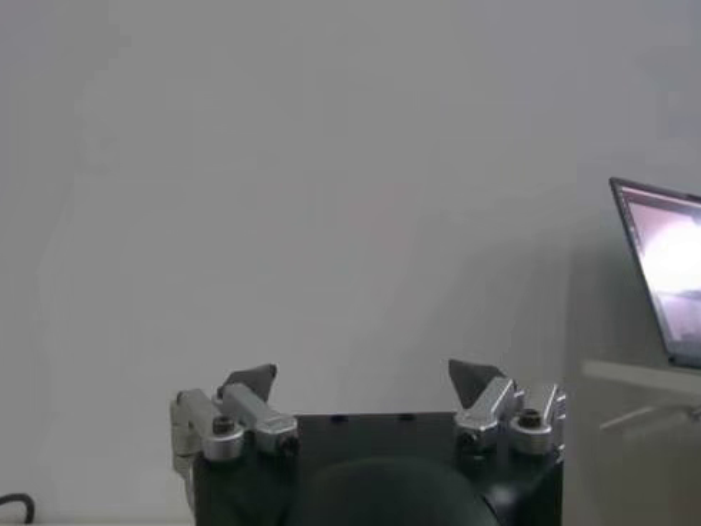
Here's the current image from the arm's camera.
1. Range to the spot at pixel x=651, y=420? Answer in centimeters. Round it.
51 cm
2. Camera-to-spot at pixel x=267, y=23 range? Answer in centimeters. Round it.
62 cm
3. What is the distance between the camera and the spot at pixel x=580, y=390? Answer in centimeters. Round it.
71 cm
4. Is the spot at pixel x=610, y=446 nearer than 120 cm to the camera or not? (yes/no)
Yes
5. Tell me which of the spot at pixel x=343, y=207 and the spot at pixel x=9, y=199 sits nearer to the lens.
The spot at pixel x=9, y=199
6. how far is it the spot at pixel x=580, y=390 to the spot at pixel x=610, y=446
Answer in centimeters. Round it.
10 cm
